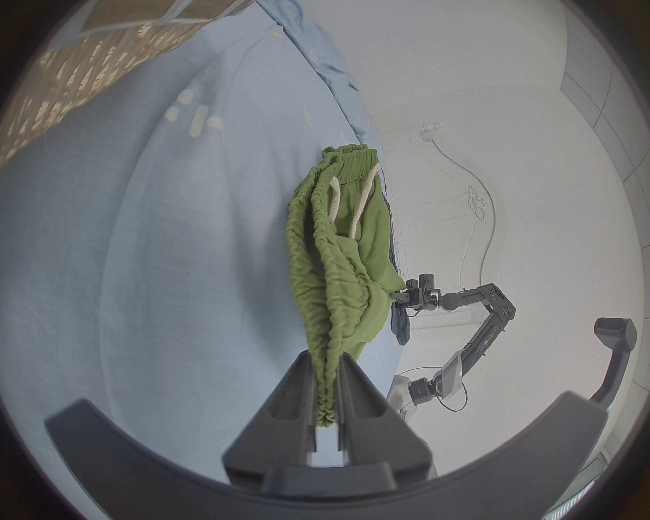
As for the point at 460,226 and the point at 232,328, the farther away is the point at 460,226.
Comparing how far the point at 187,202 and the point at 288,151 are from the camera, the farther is the point at 288,151.
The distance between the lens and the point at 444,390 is 379 millimeters.
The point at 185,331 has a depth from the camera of 68 millimeters.
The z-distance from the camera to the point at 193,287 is 76 millimeters.
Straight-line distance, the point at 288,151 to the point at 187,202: 135 millimeters.
